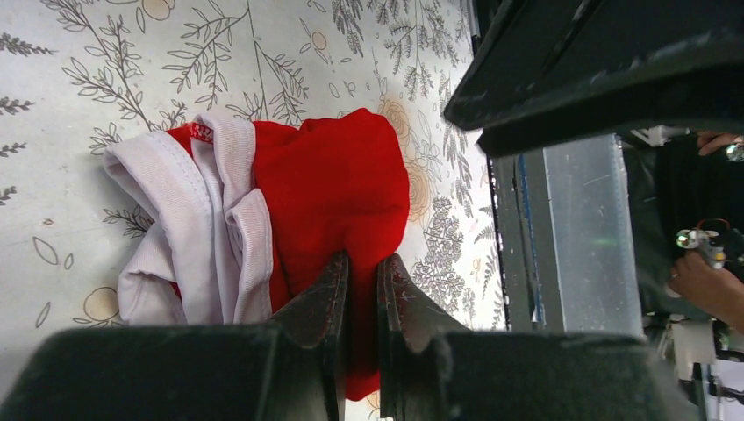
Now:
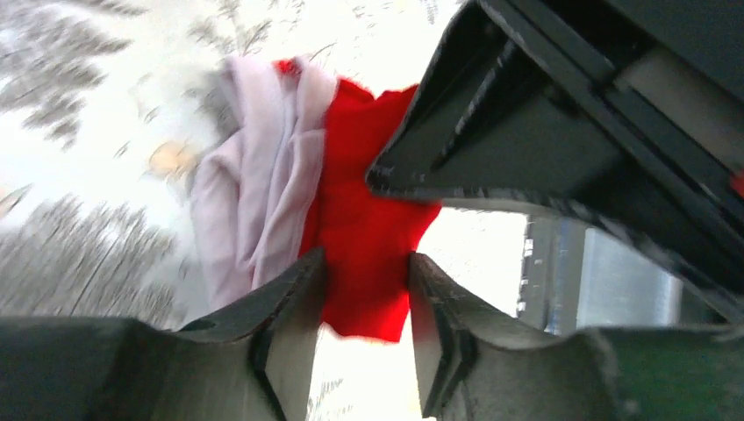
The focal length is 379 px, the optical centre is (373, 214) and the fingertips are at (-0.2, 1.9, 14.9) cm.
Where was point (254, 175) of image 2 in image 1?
[193, 268]
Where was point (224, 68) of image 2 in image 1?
[109, 161]
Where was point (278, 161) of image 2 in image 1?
[218, 242]
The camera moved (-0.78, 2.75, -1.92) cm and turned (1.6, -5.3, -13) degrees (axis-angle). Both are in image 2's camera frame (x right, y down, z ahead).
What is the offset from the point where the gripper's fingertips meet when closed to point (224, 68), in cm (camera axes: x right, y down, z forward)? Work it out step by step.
Same point in image 1: (109, 161)
Lens distortion: small
With the camera's turn undone = (109, 161) rotated by (-1.6, 5.3, 13) degrees = (175, 124)
Shift in y = 124 − 68 = 56 px
Pixels from centre = 124 − 214 = -90 px
Depth = (focal length × move down − pixels from centre × move ahead) / shift = (379 × 2.75 − (-90) × (-1.92)) / 56 = (1042.25 − 172.8) / 56 = 869.45 / 56 = 15.5 cm
Right of the camera = (x − centre x) × depth / focal length = (224 − 373) × 15.5 / 379 = -6.1 cm
Down from the camera = (y − centre y) × depth / focal length = (68 − 214) × 15.5 / 379 = -6.0 cm
From the fingertips = (right, down, depth) − fingertips = (-6.1, -6.0, 15.5) − (-0.2, 1.9, 14.9) = (-5.9, -7.9, 0.6) cm
Would the fingertips close on that exact spot? no
